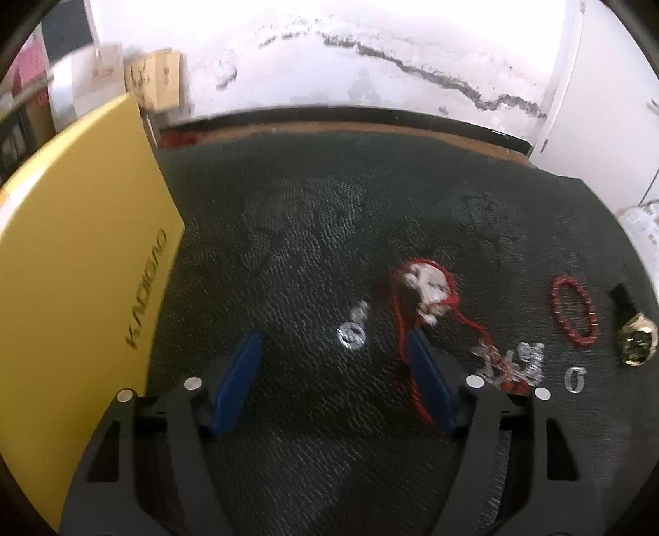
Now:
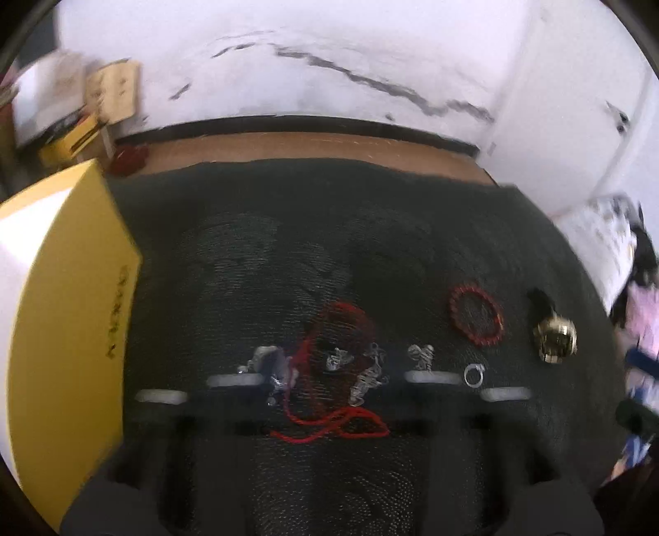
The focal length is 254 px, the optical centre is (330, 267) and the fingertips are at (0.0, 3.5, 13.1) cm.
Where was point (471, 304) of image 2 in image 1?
[569, 299]
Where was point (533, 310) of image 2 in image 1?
[615, 310]
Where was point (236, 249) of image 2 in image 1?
[311, 216]
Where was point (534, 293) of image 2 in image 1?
[616, 292]
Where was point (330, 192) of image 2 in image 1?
[415, 165]
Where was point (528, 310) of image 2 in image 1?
[612, 310]
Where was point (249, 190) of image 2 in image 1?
[322, 156]
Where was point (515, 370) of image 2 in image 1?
[604, 374]
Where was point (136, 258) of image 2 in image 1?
[179, 222]
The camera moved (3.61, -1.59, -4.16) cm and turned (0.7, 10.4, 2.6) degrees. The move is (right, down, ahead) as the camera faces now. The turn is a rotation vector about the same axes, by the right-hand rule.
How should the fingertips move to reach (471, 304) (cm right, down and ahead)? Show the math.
In image 1: (569, 299)
Lens distortion: too large to triangulate
Depth by eye ~ 21.5 cm
Right of the camera ~ 13.6 cm
Down from the camera ~ 3.6 cm
Offset = (right, down, depth) - fingertips = (13.6, 3.6, 21.5) - (0.0, 3.5, 13.1) = (13.6, 0.1, 8.4) cm
Between the fingers? no
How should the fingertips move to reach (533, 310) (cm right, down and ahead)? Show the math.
In image 1: (615, 310)
Lens distortion: too large to triangulate
Depth by eye ~ 22.4 cm
Right of the camera ~ 23.8 cm
Down from the camera ~ 5.0 cm
Offset = (right, down, depth) - fingertips = (23.8, 5.0, 22.4) - (0.0, 3.5, 13.1) = (23.8, 1.5, 9.3) cm
Between the fingers? no
